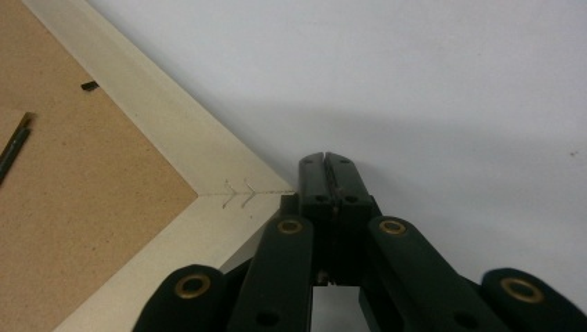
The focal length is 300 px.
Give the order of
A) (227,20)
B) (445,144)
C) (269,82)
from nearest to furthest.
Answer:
(445,144) < (269,82) < (227,20)

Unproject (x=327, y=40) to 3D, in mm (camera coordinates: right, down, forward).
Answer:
(17, -61, 146)

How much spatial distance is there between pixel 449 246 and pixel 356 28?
0.352 ft

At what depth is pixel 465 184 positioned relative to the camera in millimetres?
109

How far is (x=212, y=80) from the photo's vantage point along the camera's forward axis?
0.144 m

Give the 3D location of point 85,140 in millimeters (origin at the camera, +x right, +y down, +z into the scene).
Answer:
(-92, -11, 132)

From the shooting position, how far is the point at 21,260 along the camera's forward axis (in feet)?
0.329

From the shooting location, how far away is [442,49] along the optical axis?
0.446 feet

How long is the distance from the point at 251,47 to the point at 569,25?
0.474 feet

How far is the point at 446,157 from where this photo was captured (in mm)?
114

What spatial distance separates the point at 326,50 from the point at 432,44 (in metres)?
0.049

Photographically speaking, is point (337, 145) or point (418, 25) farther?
point (418, 25)

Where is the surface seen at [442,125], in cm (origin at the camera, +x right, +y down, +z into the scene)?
(6.0, -1.6, 12.0)

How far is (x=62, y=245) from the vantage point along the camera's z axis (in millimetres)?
102

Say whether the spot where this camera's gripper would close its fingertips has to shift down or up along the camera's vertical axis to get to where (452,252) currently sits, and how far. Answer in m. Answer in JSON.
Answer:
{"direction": "down", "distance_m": 0.023}

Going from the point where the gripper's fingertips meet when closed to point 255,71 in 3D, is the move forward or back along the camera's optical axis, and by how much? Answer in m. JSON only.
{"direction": "forward", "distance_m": 0.030}

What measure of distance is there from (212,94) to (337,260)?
3.81 inches

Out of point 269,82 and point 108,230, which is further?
point 269,82

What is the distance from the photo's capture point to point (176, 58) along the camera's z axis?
15.2 centimetres

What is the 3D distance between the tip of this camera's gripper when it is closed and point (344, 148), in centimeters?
2.0

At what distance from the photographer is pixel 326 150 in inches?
4.78

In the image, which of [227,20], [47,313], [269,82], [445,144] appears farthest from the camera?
[227,20]

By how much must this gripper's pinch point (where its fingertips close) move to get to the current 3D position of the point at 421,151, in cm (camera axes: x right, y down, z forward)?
(4.1, -1.2, 0.4)

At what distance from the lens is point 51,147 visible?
132 mm

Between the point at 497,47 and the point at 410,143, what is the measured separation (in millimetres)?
64

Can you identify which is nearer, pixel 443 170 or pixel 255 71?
pixel 443 170

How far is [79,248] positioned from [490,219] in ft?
0.460
